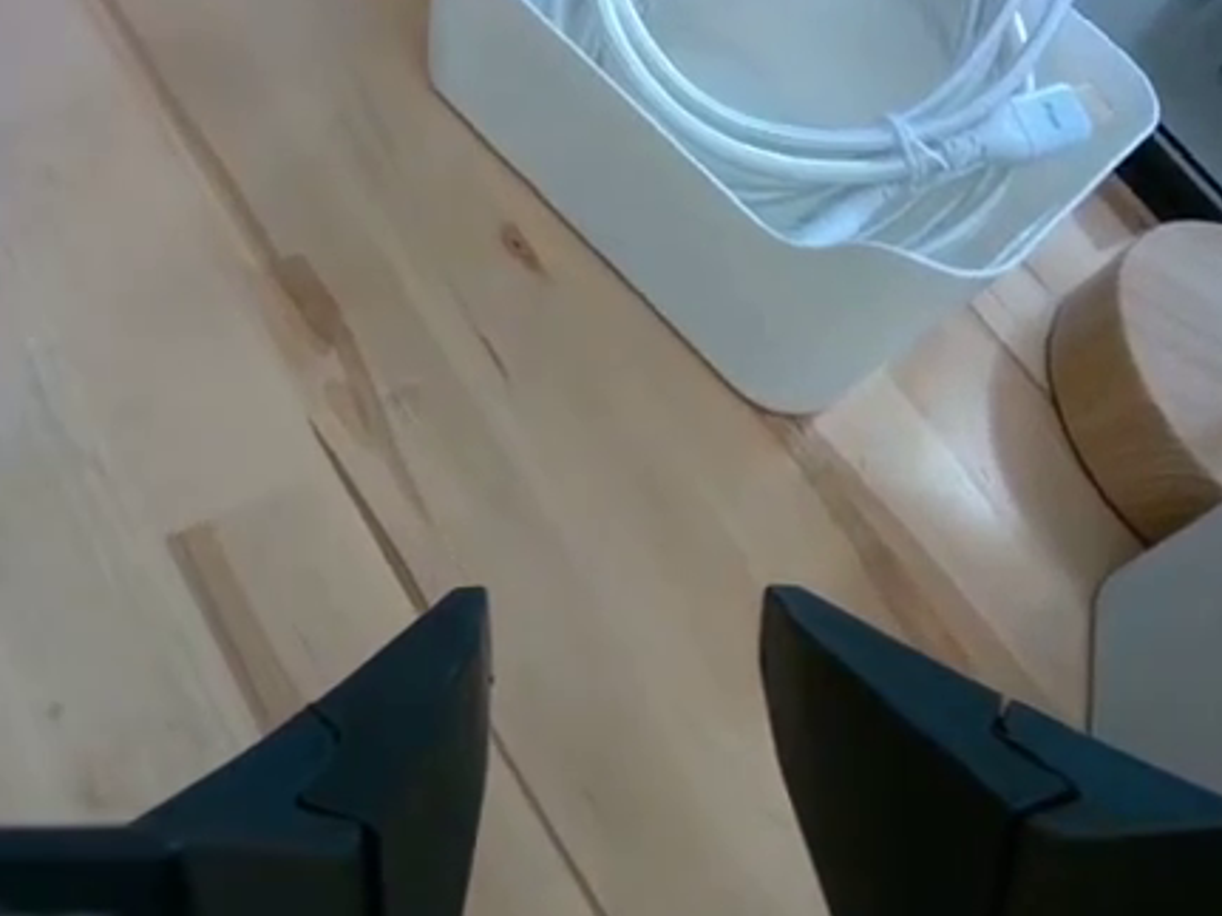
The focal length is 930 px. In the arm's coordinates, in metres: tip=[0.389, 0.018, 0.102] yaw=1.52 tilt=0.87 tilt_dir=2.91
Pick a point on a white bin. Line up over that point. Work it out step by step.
White bin: pixel (800, 316)
Going straight down, the gripper lands at: (499, 803)
Error right in the picture ≈ 0.070 m
Error up in the picture ≈ 0.120 m
Picture right, in the arm's axes = (cos(yaw), sin(yaw)) = (cos(1.52), sin(1.52)) = (0.051, 0.999)
Picture up, in the arm's axes = (-sin(yaw), cos(yaw)) = (-0.999, 0.051)
Move = error right · picture right + error up · picture up = 0.070 · (0.051, 0.999) + 0.120 · (-0.999, 0.051) = (-0.116, 0.076) m
Goal = tip + move = (0.389, 0.018) + (-0.116, 0.076) = (0.273, 0.094) m
Distance to move = √((-0.116)² + 0.076²) = 0.139 m
Lined up before the move (within 0.02 m)? 0.139 ≥ 0.02, so no
